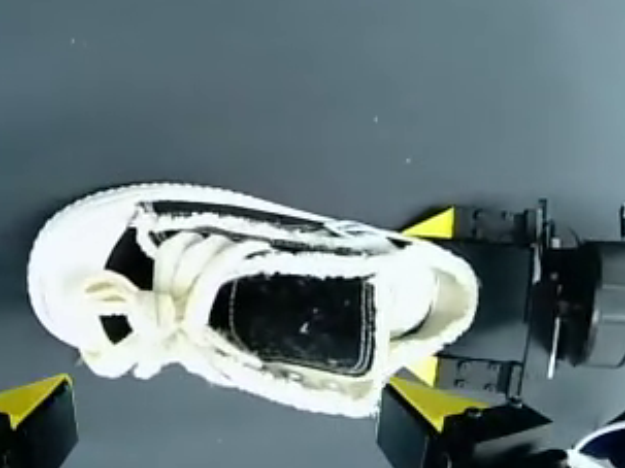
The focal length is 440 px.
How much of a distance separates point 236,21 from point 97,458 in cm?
30.3

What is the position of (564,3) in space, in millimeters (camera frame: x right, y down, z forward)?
(287, -242, 368)

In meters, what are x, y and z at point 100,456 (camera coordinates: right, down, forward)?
(-0.134, 0.150, 0.236)

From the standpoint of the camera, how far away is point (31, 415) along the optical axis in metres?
0.076

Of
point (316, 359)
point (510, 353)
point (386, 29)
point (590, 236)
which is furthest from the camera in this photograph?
point (590, 236)

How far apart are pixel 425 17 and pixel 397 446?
30.5 centimetres

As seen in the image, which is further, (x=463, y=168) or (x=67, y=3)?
(x=463, y=168)

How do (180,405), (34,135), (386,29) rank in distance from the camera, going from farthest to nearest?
(386,29) > (180,405) > (34,135)

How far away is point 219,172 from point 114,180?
6.3 centimetres

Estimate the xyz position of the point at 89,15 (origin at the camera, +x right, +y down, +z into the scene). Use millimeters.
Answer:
(-134, -140, 223)

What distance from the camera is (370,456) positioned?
301 millimetres

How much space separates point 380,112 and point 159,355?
0.210m

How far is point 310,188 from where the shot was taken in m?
0.274

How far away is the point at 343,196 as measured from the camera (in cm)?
28.2

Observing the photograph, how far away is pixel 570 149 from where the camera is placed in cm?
36.2

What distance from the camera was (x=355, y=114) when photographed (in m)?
0.283

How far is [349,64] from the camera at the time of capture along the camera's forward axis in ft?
0.923

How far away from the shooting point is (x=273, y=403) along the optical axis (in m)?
0.273

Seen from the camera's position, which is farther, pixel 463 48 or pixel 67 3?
pixel 463 48

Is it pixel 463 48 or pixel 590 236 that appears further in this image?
pixel 590 236

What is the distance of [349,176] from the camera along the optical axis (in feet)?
0.929

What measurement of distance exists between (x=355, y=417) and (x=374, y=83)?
0.234 metres

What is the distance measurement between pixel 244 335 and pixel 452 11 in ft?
0.978
